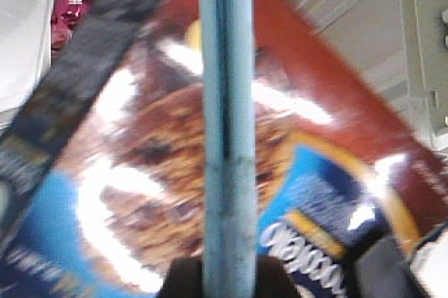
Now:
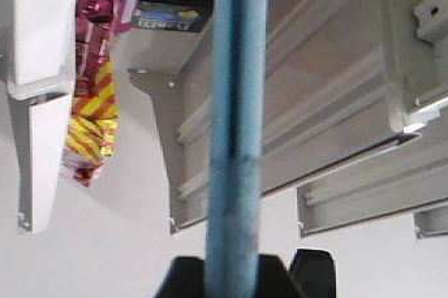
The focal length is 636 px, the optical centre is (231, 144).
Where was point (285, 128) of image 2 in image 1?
hidden
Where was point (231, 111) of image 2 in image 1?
moved
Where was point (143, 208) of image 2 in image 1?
hidden
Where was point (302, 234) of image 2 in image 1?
hidden
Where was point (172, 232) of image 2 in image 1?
hidden
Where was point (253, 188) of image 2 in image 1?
moved
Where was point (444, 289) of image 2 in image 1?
[442, 284]
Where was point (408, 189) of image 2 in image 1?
hidden
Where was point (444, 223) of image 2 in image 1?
out of view
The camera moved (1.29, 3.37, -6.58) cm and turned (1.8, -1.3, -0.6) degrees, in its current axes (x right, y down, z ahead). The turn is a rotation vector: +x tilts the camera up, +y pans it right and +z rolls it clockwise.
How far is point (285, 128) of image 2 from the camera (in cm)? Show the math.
In image 1: hidden, so can't triangulate
Estimated depth ~ 82.8 cm
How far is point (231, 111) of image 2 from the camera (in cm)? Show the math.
In image 1: it moved, so can't triangulate
Estimated depth ~ 10.0 cm
